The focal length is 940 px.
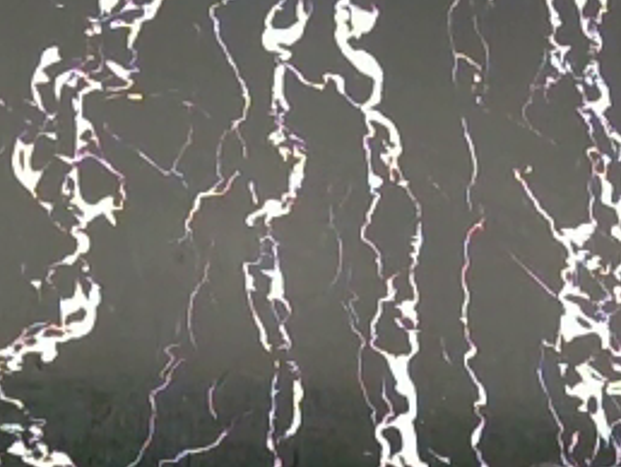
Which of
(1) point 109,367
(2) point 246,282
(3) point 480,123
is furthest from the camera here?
(3) point 480,123

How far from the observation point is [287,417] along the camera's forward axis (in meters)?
0.414

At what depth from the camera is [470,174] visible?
499mm

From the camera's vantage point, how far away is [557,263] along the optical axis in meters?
0.489

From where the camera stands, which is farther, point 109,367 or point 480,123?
point 480,123

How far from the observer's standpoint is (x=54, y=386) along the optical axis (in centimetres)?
39.3

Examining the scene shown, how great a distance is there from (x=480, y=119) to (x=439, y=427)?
17.4 centimetres

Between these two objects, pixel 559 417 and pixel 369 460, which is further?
pixel 559 417

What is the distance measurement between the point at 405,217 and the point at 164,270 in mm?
125

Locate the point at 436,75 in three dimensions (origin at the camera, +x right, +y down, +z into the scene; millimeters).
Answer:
(67, -82, 522)

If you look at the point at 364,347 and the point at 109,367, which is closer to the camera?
the point at 109,367

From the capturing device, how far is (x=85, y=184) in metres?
0.439

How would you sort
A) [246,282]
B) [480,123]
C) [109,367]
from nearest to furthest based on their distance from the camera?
[109,367], [246,282], [480,123]

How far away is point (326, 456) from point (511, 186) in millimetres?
181

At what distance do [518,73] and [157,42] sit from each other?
19.8 centimetres

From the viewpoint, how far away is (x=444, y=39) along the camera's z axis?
21.01 inches

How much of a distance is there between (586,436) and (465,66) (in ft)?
0.686

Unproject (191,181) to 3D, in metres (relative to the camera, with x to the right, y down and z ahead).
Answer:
(-0.057, -0.024, 0.454)

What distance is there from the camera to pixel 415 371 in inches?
17.35

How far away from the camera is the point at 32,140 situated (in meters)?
0.442

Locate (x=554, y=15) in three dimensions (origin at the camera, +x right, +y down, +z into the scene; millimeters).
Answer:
(139, -122, 563)

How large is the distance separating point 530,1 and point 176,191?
0.807 ft

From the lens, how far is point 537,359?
461mm
